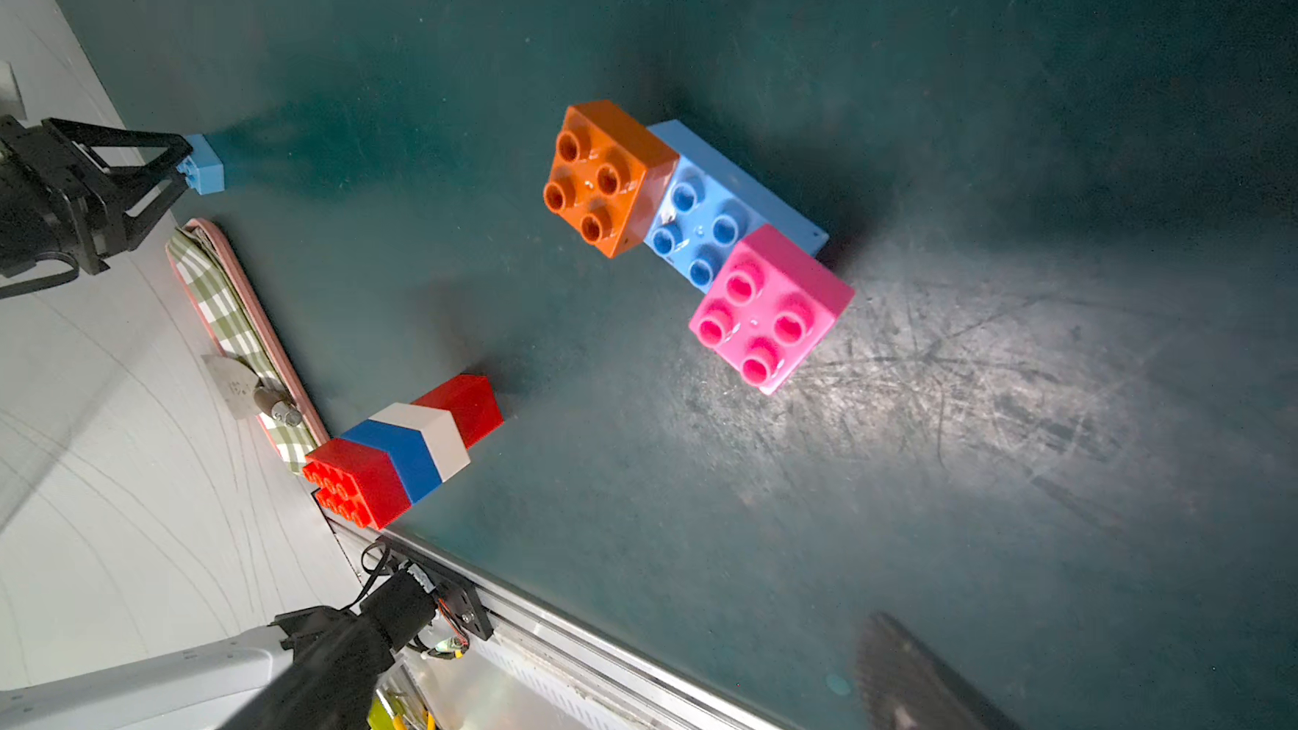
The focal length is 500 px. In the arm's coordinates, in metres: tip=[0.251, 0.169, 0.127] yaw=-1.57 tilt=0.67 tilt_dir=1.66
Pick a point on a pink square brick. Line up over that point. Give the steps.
Pink square brick: pixel (776, 301)
Where the gripper would land: (811, 380)
Gap right in the image ≈ -0.005 m
Gap up in the image ≈ 0.041 m
Image right, in the arm's axes = (cos(yaw), sin(yaw)) = (cos(-1.57), sin(-1.57)) = (0.001, -1.000)
Image up, in the arm's axes = (-sin(yaw), cos(yaw)) = (1.000, 0.001)
Move = gap right × image right + gap up × image up = -0.005 × (0.001, -1.000) + 0.041 × (1.000, 0.001) = (0.041, 0.005) m
Goal = tip + move = (0.251, 0.169) + (0.041, 0.005) = (0.292, 0.174) m
Length of the move = √(0.041² + 0.005²) = 0.041 m
Lined up to begin with (within 0.02 m)? 0.041 ≥ 0.02, so no
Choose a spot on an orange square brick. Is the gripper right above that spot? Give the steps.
Orange square brick: pixel (614, 166)
Where the gripper would land: (811, 380)
Gap right in the image ≈ -0.055 m
Gap up in the image ≈ 0.069 m
Image right, in the arm's axes = (cos(yaw), sin(yaw)) = (cos(-1.57), sin(-1.57)) = (0.001, -1.000)
Image up, in the arm's axes = (-sin(yaw), cos(yaw)) = (1.000, 0.001)
Move = gap right × image right + gap up × image up = -0.055 × (0.001, -1.000) + 0.069 × (1.000, 0.001) = (0.069, 0.055) m
Goal = tip + move = (0.251, 0.169) + (0.069, 0.055) = (0.320, 0.224) m
Length of the move = √(0.069² + 0.055²) = 0.088 m
Lined up (within 0.02 m)? 0.088 ≥ 0.02, so no
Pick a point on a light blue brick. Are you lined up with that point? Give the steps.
Light blue brick: pixel (717, 203)
Where the gripper would land: (811, 380)
Gap right in the image ≈ -0.034 m
Gap up in the image ≈ 0.058 m
Image right, in the arm's axes = (cos(yaw), sin(yaw)) = (cos(-1.57), sin(-1.57)) = (0.001, -1.000)
Image up, in the arm's axes = (-sin(yaw), cos(yaw)) = (1.000, 0.001)
Move = gap right × image right + gap up × image up = -0.034 × (0.001, -1.000) + 0.058 × (1.000, 0.001) = (0.058, 0.034) m
Goal = tip + move = (0.251, 0.169) + (0.058, 0.034) = (0.309, 0.203) m
Length of the move = √(0.058² + 0.034²) = 0.067 m
Lined up (within 0.02 m)? 0.067 ≥ 0.02, so no
